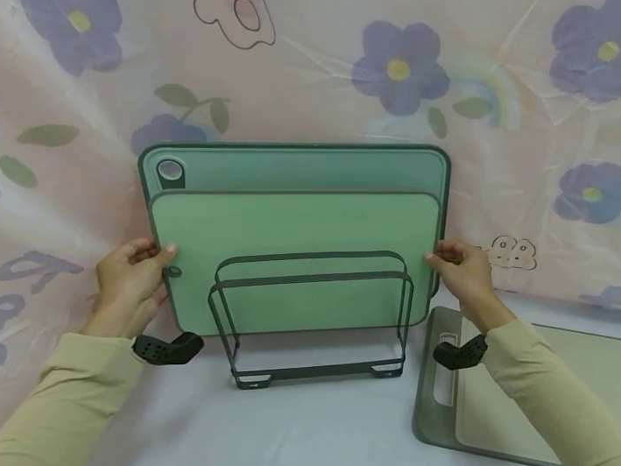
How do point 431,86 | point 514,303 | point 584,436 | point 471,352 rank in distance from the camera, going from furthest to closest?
point 514,303 → point 431,86 → point 471,352 → point 584,436

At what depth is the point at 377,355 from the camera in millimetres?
595

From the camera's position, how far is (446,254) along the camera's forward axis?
1.766 feet

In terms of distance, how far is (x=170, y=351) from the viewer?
43.4 centimetres

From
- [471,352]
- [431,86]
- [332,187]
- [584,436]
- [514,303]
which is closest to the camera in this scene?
[584,436]

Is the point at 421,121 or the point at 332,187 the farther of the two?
the point at 332,187

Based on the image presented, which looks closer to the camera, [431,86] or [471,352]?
[471,352]

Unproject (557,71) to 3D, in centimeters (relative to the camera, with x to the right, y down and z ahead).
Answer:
(26.3, -19.3, 39.6)

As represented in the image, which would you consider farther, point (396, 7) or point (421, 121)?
point (421, 121)

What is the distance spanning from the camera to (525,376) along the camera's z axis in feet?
1.161

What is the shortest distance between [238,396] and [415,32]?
0.553 metres

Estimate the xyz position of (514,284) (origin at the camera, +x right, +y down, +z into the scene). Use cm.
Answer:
(36.3, 10.3, 67.9)

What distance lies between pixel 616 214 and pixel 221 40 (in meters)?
0.566

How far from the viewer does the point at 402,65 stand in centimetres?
46.4

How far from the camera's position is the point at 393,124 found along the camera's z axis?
0.519 meters

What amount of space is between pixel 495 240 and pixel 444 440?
12.53 inches

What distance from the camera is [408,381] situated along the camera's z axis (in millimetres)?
572

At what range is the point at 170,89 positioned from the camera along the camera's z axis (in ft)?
1.959

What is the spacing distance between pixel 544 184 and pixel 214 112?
1.541ft

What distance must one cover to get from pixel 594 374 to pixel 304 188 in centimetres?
51.4

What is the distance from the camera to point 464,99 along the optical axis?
1.528ft

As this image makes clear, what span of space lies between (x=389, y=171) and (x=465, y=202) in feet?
0.430

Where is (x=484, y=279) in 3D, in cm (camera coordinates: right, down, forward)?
(20.0, 6.0, 44.4)
